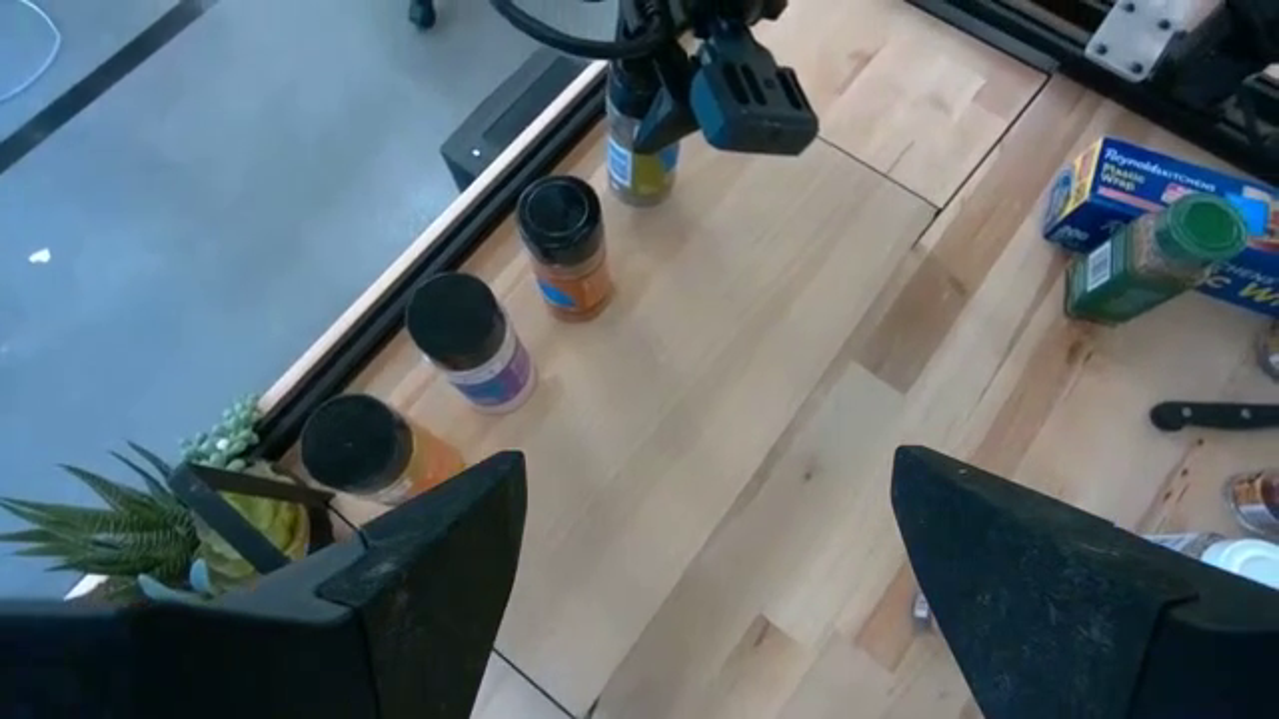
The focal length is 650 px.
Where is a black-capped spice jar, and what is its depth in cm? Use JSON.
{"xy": [468, 342], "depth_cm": 30.5}
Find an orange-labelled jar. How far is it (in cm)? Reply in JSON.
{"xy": [556, 216], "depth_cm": 33.0}
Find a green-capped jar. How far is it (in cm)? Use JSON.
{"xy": [1162, 252], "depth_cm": 38.7}
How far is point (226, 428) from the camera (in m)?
0.411
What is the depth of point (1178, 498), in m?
0.432
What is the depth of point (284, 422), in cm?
43.8
